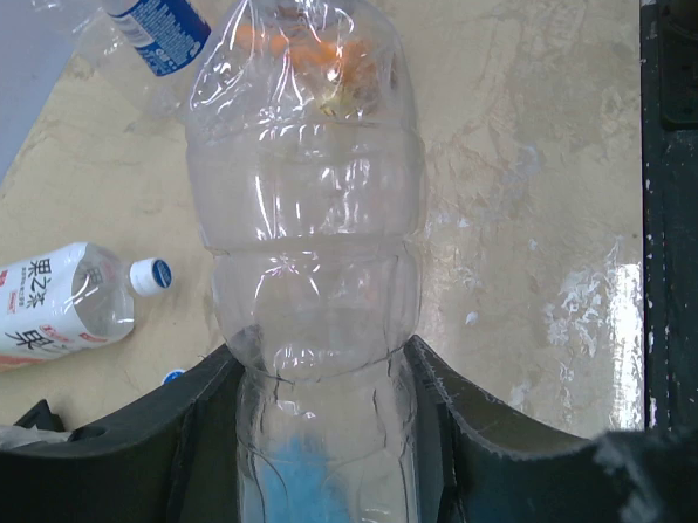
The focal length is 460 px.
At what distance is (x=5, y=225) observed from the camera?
539 mm

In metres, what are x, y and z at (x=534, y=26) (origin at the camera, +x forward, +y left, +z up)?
(0.410, -0.168, 0.213)

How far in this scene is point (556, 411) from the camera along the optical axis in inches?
11.03

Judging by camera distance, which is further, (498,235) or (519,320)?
(498,235)

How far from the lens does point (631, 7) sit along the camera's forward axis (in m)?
0.39

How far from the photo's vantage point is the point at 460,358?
312 millimetres

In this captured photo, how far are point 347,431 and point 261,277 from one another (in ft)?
0.12

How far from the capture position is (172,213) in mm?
457

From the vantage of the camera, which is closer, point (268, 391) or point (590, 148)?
point (268, 391)

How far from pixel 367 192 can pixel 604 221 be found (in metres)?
0.29

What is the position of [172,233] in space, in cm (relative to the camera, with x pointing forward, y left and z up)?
(44.6, 17.2, 2.7)

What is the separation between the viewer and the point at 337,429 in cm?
9.2

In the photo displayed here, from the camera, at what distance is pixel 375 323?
0.306 ft

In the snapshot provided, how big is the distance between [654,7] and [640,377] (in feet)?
1.02

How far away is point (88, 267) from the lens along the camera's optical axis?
37.7 cm

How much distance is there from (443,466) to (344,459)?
23 mm

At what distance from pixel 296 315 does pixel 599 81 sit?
1.259ft

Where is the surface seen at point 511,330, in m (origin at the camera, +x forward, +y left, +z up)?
(0.309, -0.111, -0.047)

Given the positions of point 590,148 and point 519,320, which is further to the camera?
point 590,148

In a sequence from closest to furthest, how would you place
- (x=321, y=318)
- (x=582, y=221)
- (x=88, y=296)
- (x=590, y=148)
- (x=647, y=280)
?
(x=321, y=318)
(x=647, y=280)
(x=582, y=221)
(x=590, y=148)
(x=88, y=296)

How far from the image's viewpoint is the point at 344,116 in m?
0.09

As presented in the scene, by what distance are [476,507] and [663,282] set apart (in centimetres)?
29.7

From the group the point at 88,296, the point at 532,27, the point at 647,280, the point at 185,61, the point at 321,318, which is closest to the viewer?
the point at 321,318
